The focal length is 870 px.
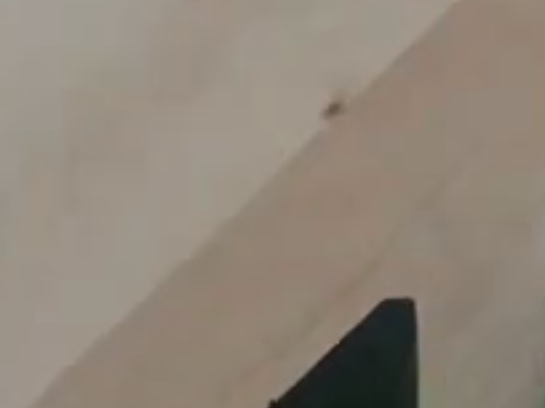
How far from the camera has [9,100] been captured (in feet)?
0.62

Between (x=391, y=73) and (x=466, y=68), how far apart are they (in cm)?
1.7

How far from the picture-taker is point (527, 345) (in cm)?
15.1

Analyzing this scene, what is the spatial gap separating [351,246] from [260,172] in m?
0.03

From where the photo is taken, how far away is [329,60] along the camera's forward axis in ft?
0.63

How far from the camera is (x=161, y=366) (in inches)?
6.12

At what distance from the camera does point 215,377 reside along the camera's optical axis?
15.3cm

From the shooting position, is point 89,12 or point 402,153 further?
point 89,12

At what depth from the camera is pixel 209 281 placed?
16.4 centimetres

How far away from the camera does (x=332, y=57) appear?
7.56 inches

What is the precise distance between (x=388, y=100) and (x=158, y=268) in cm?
6.0

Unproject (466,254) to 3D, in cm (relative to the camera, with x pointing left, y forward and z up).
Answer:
(-3.7, 16.2, -1.0)

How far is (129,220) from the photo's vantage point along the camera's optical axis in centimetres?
17.2

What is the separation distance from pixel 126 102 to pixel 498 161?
79 millimetres

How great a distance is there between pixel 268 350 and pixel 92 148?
58mm

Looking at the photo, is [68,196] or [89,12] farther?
[89,12]

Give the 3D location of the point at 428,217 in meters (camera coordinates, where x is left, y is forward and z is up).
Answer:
(-0.031, 0.168, -0.003)

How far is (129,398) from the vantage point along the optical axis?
15.3 centimetres

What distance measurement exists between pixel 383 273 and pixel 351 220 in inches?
0.52

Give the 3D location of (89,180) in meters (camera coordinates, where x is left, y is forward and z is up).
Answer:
(0.035, 0.178, 0.005)

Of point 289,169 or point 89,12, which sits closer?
point 289,169
